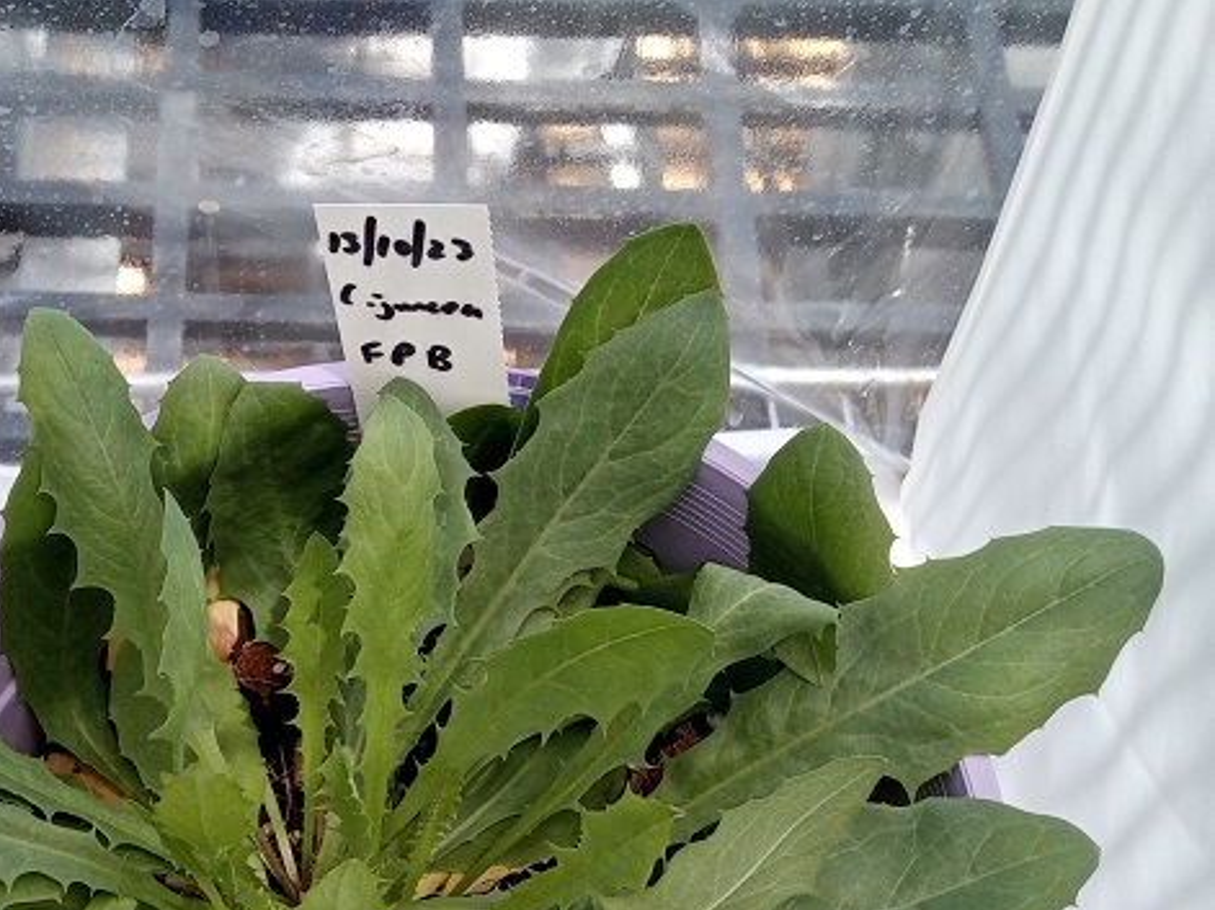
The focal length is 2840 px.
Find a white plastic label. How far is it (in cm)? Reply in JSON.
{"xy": [416, 297], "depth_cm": 46.4}
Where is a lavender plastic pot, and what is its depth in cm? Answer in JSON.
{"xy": [677, 545], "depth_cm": 49.3}
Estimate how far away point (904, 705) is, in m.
0.451
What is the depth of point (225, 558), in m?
0.492
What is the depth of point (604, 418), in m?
0.457
